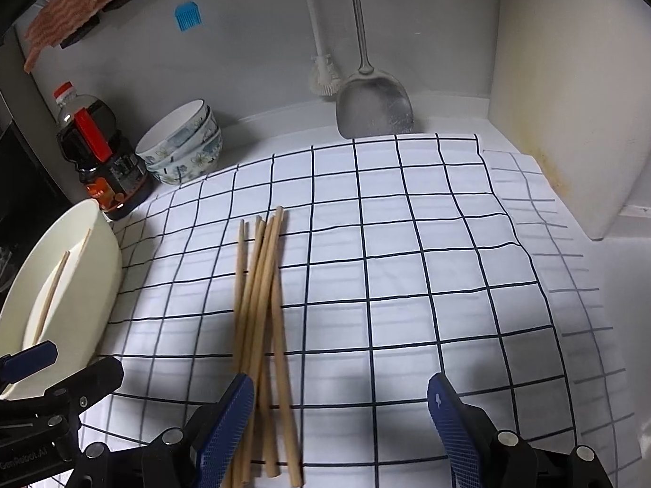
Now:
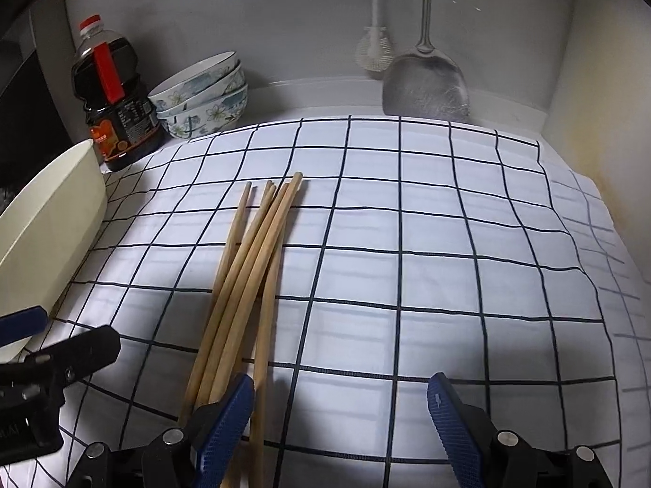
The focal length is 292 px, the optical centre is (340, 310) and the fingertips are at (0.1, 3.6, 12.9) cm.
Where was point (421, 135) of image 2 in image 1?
[373, 152]
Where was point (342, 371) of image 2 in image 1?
[335, 350]
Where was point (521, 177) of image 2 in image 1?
[462, 172]
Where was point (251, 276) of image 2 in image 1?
[260, 294]
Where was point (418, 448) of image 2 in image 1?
[397, 393]
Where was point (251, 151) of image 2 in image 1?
[237, 190]
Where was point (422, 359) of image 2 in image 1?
[390, 332]
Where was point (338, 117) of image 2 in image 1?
[302, 148]
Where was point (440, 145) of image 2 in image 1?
[389, 159]
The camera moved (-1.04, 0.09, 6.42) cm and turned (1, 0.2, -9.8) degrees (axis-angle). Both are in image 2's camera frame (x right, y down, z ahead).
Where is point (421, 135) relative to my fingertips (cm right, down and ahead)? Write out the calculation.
Same point in image 1: (373, 152)
Lens distortion: too large to triangulate
Depth by eye ≈ 22.4 cm
Right of the camera ≈ 7.4 cm
Down from the camera ≈ -16.0 cm
From the fingertips = (right, down, depth) - fingertips = (7.4, -16.0, 22.4) - (0.1, 3.6, 12.9) = (7.3, -19.6, 9.5) cm
Would closing now pinch that exact spot? no
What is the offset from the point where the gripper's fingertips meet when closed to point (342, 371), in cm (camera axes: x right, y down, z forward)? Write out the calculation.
Same point in image 1: (335, 350)
Lens distortion: too large to triangulate
Depth by eye ≈ 13.7 cm
Right of the camera = (x - centre x) × depth / focal length = (342 - 340) × 13.7 / 292 = 0.1 cm
Down from the camera = (y - centre y) × depth / focal length = (371 - 310) × 13.7 / 292 = 2.9 cm
From the fingertips = (right, down, depth) - fingertips = (0.1, 2.9, 13.7) - (0.1, 3.6, 12.9) = (0.0, -0.7, 0.8) cm
Would closing now pinch that exact spot? maybe
